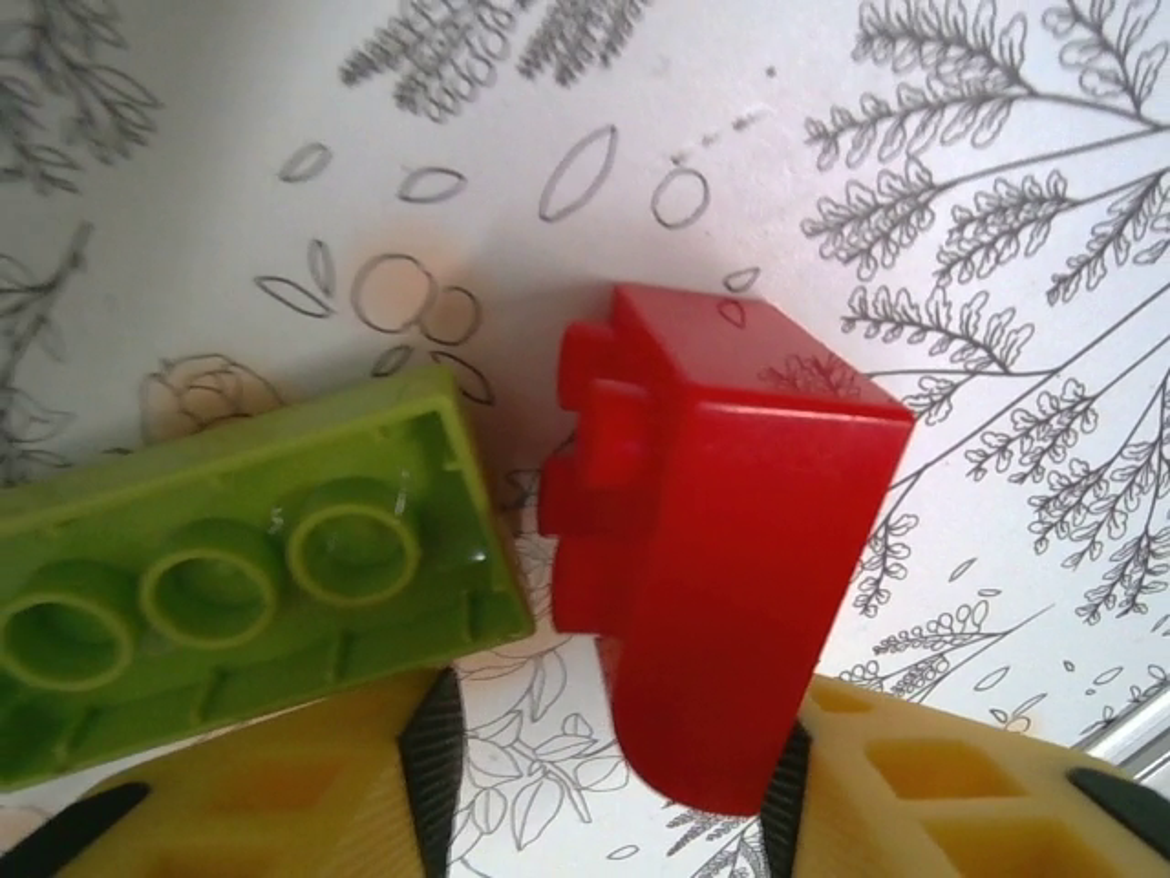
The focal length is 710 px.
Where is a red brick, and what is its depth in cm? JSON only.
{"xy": [732, 549], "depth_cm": 5.8}
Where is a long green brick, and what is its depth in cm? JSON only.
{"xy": [238, 604], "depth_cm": 8.0}
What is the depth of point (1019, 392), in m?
0.094
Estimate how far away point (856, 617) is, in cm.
10.8
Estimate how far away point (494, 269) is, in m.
0.077
